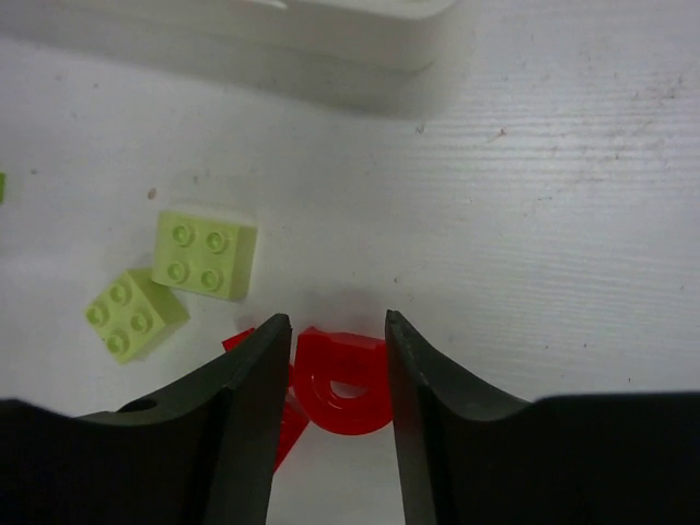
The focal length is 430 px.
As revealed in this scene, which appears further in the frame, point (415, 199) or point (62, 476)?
point (415, 199)

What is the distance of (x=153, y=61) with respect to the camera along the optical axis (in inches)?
7.97

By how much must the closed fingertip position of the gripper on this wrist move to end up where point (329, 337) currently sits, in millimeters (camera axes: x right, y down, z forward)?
(-4, 11, 33)

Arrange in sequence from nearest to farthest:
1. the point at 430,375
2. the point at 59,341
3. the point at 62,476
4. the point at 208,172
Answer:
the point at 62,476 → the point at 430,375 → the point at 208,172 → the point at 59,341

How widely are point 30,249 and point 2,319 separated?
0.043 meters

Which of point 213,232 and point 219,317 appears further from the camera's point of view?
point 219,317

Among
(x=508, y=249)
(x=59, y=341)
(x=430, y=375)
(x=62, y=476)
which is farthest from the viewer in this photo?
(x=59, y=341)

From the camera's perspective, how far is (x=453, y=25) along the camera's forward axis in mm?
174

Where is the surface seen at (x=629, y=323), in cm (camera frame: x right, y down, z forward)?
(10.9, 2.3, 16.8)

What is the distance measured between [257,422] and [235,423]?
0.019 meters

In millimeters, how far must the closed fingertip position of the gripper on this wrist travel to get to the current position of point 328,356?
35

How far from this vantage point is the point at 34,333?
22.7 centimetres

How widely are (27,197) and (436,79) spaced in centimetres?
21.3

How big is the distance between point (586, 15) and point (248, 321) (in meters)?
0.188

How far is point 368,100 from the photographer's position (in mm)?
183

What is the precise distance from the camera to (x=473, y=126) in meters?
0.175

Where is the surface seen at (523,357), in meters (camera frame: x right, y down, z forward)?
(0.070, 0.038, 0.177)

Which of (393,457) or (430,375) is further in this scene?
(393,457)

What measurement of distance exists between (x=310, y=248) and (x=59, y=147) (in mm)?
142

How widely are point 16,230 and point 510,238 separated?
24.6cm

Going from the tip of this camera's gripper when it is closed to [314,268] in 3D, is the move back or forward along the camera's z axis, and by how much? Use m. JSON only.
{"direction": "forward", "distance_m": 0.044}

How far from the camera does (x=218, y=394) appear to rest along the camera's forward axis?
80mm

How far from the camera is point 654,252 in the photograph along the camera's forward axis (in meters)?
0.165

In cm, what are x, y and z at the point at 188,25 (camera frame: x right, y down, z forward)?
(-7.3, -10.8, 19.2)

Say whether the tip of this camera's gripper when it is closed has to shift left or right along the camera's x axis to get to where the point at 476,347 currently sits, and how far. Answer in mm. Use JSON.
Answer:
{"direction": "right", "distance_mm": 57}

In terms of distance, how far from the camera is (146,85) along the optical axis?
8.04 inches

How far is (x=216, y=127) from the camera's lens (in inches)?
7.81
